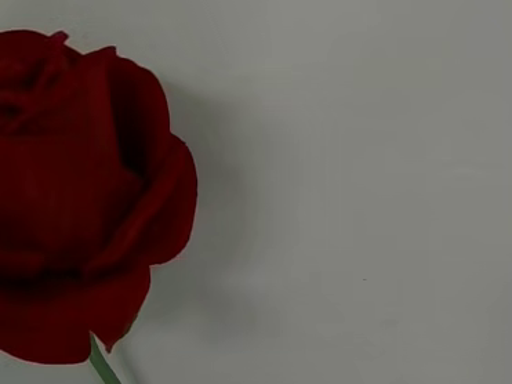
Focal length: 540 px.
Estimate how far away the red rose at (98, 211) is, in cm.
13.4
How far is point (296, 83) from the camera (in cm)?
17.5
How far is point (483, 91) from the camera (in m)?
0.175
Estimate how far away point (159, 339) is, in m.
0.197
